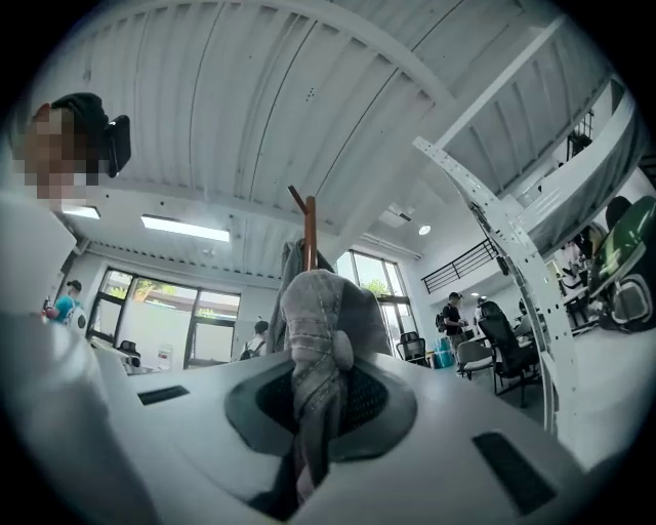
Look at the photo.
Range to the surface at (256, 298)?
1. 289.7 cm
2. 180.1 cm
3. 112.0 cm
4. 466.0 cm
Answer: 1
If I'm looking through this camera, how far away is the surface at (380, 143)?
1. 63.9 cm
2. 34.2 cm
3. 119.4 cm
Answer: 3
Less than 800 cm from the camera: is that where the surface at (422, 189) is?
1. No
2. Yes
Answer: 2
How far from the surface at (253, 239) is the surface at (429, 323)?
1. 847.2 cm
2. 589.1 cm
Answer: 2
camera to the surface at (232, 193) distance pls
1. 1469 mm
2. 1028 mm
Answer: 1
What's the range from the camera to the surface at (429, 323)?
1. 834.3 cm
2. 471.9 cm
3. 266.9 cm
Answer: 2
